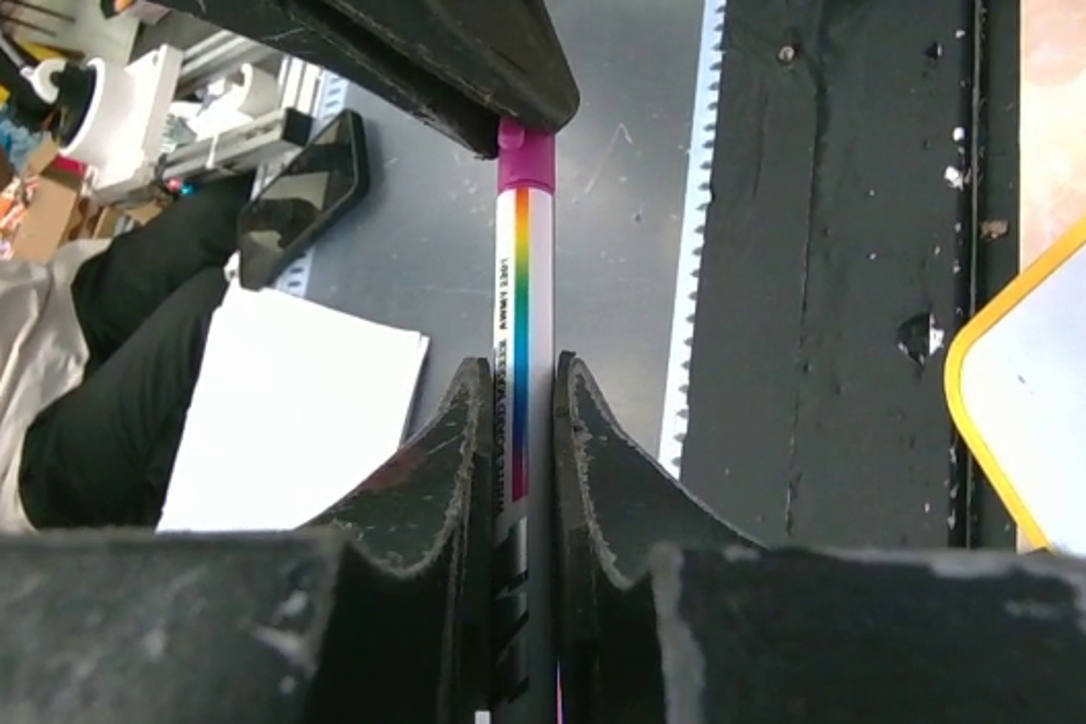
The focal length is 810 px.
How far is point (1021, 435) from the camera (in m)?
0.245
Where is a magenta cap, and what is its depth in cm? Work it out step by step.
Position in the image: (523, 147)
Edge pixels: (498, 156), (554, 156)
Size in pixels = 554 - 498 = 56 px
Real size ≈ 1.0 cm
Distance = focal length · real size / size in pixels = 810 · 1.0 / 56 = 14.5 cm
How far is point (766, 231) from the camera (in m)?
0.364
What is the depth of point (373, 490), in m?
0.088
